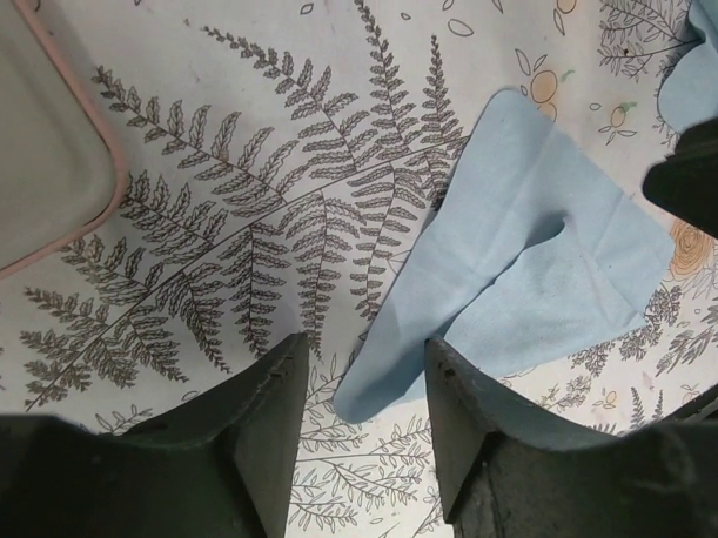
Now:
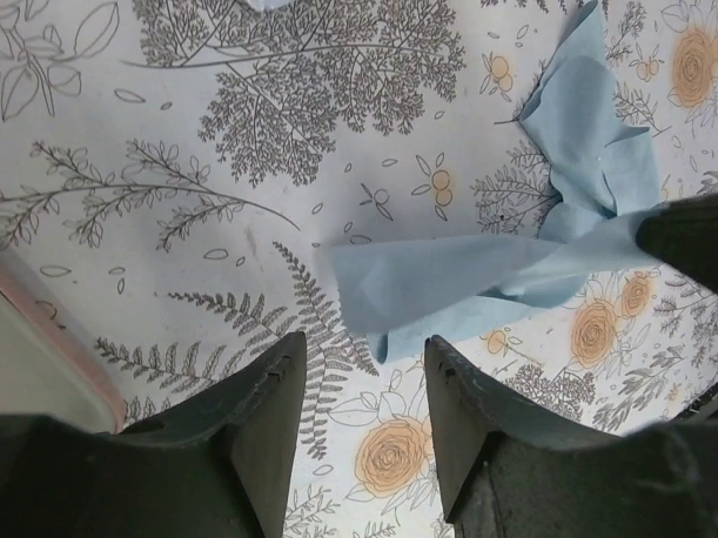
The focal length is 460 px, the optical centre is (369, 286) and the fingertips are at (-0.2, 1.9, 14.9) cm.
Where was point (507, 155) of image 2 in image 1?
out of view
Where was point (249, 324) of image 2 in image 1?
[307, 106]
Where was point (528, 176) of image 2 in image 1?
[664, 5]
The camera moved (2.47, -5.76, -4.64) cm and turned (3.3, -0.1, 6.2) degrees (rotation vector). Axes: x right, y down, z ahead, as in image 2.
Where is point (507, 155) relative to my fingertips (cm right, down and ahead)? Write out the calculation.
Match in image 1: out of view, so can't triangulate
Estimated depth ≈ 22.5 cm
Right of the camera = (x - centre x) · depth / focal length = (507 - 369) · 22.5 / 460 = 6.8 cm
Down from the camera = (y - centre y) · depth / focal length = (155 - 286) · 22.5 / 460 = -6.4 cm
Offset = (right, down, depth) - fingertips = (6.8, -6.4, 22.5) - (-0.2, 1.9, 14.9) = (7.0, -8.3, 7.6) cm
Between the fingers? no
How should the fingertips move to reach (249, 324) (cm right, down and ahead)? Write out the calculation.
Match in image 1: (307, 106)
Lens distortion: small
With the camera's turn undone = (307, 106) rotated by (-3.3, 0.1, -6.2) degrees = (292, 143)
Parallax in y = 143 - 324 = -181 px
Pixels from centre = 143 - 286 = -143 px
Depth = (focal length · move down - pixels from centre · move ahead) / parallax = (460 · (-5.76) - (-143) · (-4.64)) / (-181) = (-2649.6 - 663.52) / (-181) = -3313.12 / (-181) = 18.3 cm
Right of the camera = (x - centre x) · depth / focal length = (249 - 369) · 18.3 / 460 = -4.8 cm
Down from the camera = (y - centre y) · depth / focal length = (324 - 286) · 18.3 / 460 = 1.5 cm
Offset = (right, down, depth) - fingertips = (-4.8, 1.5, 18.3) - (-0.2, 1.9, 14.9) = (-4.6, -0.4, 3.4) cm
Between the fingers? no
